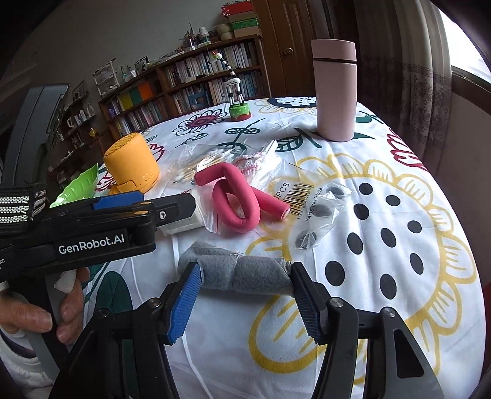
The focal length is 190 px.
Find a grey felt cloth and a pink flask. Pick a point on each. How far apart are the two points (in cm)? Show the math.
Grey felt cloth: pixel (227, 270), depth ≈ 11.6 cm
Pink flask: pixel (326, 67), depth ≈ 17.3 cm
Offset in the image plane ≈ 25.7 cm
Depth offset = 17.3 − 11.6 = 5.7 cm
Straight-line distance = √(offset in the image plane² + depth offset²) = √(25.7² + 5.7²) = 26.3 cm
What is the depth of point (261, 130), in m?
0.31
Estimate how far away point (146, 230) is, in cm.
8.3
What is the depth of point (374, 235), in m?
0.14
